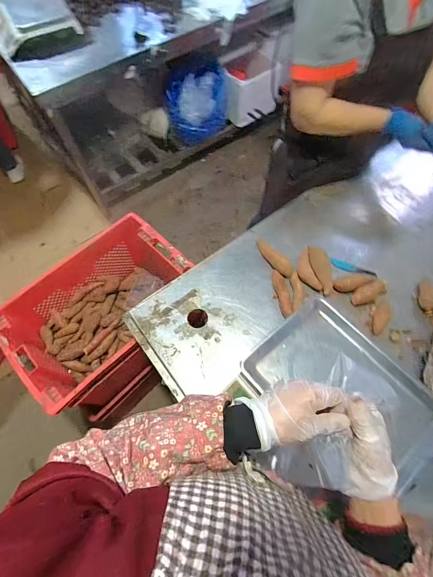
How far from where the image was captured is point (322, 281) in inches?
30.37

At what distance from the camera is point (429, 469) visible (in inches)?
22.93

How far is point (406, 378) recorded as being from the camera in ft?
1.954

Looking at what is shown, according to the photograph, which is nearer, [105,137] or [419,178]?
[419,178]

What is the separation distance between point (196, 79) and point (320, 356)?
67.60 inches

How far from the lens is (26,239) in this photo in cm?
179.1

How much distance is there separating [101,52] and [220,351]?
5.315 feet

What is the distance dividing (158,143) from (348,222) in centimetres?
137.8

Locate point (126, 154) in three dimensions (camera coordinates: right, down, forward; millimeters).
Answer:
(-544, -805, 1834)

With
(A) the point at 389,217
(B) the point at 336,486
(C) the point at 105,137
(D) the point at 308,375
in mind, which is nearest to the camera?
(B) the point at 336,486

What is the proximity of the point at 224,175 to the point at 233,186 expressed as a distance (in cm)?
9.6

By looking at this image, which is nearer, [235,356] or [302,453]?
[302,453]

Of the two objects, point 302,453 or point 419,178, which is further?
point 419,178

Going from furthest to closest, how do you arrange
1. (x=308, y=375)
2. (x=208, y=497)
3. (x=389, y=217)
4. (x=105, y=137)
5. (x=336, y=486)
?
(x=105, y=137) > (x=389, y=217) > (x=308, y=375) > (x=336, y=486) > (x=208, y=497)

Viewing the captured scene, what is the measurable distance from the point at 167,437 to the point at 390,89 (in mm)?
887

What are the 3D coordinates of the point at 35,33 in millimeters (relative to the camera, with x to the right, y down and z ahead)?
(-771, -1078, 1298)

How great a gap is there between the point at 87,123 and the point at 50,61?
0.286 metres

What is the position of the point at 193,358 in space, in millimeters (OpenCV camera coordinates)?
(-55, 166, 705)

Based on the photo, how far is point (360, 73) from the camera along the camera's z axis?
0.694 meters

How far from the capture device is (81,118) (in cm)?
157.7

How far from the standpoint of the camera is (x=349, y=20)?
62.1 centimetres

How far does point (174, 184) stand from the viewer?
2.001 metres

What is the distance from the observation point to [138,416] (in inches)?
15.77
